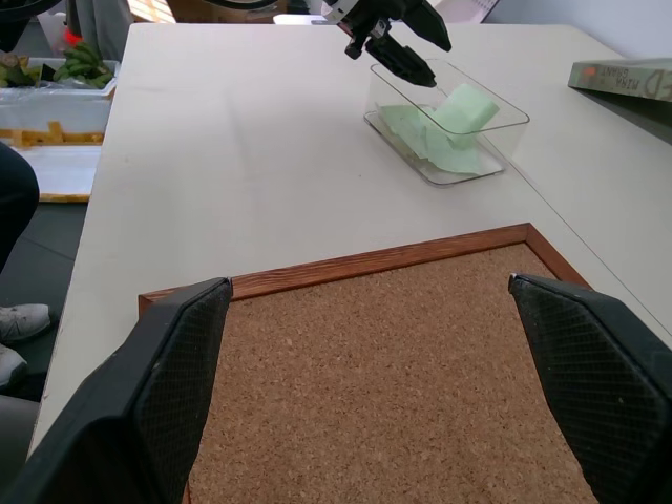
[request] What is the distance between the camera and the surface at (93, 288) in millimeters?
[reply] 271 millimetres
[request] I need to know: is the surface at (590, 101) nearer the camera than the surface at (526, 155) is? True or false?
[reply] false
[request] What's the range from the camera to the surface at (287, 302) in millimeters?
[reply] 257 millimetres
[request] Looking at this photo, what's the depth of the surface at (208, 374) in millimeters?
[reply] 84 millimetres
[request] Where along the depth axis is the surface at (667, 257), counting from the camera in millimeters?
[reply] 336 millimetres
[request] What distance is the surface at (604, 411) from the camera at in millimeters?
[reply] 68 millimetres
